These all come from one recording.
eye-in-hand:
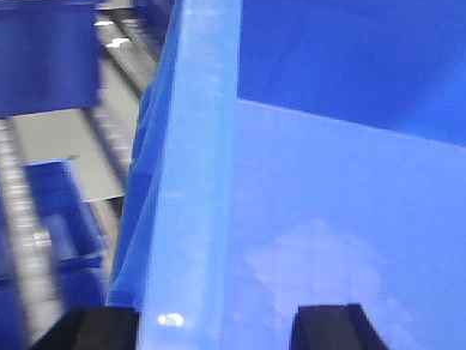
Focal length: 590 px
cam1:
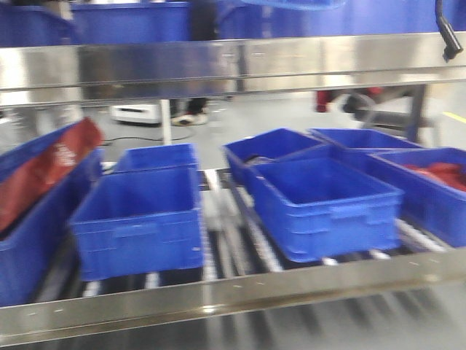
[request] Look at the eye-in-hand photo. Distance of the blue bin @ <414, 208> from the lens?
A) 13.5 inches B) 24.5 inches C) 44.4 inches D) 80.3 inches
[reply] A
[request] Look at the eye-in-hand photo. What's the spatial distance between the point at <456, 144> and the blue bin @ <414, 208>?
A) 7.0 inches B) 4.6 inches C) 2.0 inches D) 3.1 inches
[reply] C
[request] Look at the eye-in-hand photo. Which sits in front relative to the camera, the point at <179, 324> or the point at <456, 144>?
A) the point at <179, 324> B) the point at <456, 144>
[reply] A
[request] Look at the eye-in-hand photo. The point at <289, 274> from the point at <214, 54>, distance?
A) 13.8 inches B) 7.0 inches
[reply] B
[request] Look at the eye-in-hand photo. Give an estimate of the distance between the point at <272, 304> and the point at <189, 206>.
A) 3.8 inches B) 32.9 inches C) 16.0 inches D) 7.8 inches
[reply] D
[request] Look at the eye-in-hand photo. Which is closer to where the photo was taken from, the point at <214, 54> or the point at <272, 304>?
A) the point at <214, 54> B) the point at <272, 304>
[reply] A
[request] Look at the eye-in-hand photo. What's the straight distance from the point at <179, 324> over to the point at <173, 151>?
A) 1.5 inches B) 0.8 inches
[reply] A
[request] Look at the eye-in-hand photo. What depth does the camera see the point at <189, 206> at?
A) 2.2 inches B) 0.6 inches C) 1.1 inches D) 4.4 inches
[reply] D
